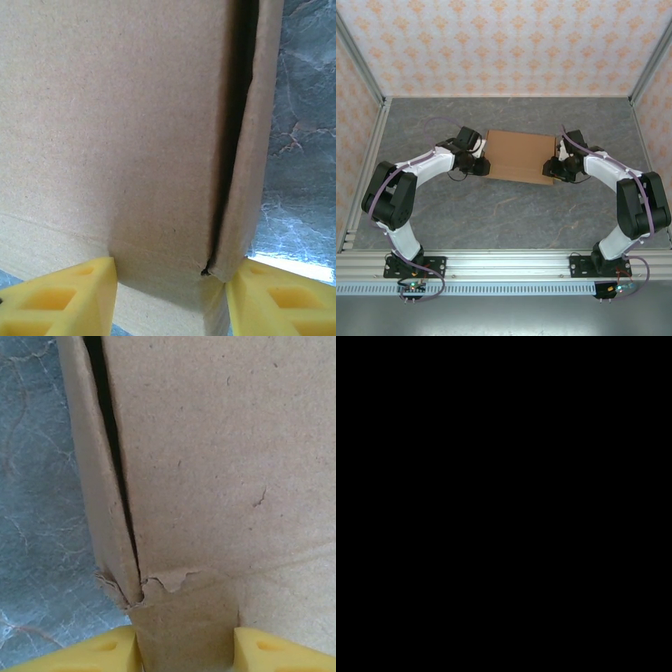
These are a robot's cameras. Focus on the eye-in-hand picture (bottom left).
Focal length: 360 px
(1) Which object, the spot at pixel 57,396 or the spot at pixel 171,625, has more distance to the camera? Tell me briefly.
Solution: The spot at pixel 57,396 is the farther one.
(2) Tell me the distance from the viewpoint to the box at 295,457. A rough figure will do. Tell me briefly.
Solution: It's 9 cm away.
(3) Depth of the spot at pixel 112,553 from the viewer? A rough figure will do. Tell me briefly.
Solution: Roughly 8 cm.
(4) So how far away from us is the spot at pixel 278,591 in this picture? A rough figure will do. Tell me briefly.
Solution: About 9 cm.
